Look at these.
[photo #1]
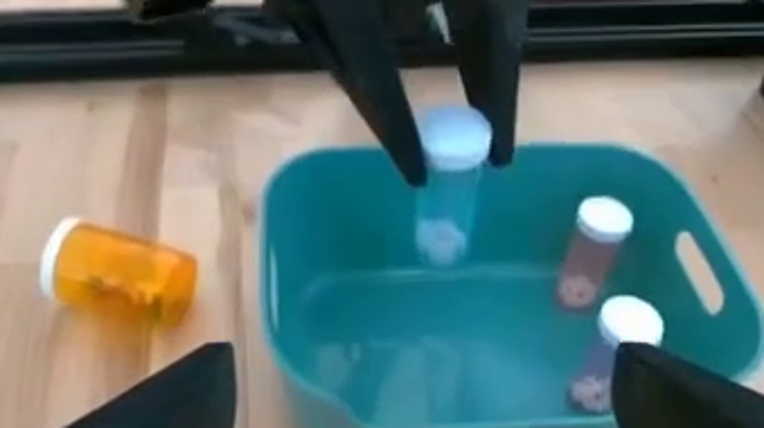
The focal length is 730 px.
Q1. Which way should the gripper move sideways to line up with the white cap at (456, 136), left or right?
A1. right

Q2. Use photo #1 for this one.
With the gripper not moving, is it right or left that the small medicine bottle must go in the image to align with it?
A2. right

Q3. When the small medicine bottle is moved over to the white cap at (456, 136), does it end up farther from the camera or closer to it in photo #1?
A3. closer

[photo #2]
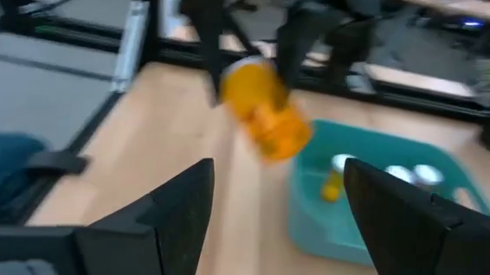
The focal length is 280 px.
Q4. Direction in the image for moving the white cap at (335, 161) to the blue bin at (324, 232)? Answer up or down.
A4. down

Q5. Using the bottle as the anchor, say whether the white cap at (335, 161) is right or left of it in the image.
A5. right

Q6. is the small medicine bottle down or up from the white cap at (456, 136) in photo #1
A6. down

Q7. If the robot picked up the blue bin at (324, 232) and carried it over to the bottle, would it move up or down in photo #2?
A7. up

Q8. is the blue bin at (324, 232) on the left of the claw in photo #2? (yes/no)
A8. no

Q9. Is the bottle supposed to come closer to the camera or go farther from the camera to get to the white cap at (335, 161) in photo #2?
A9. farther

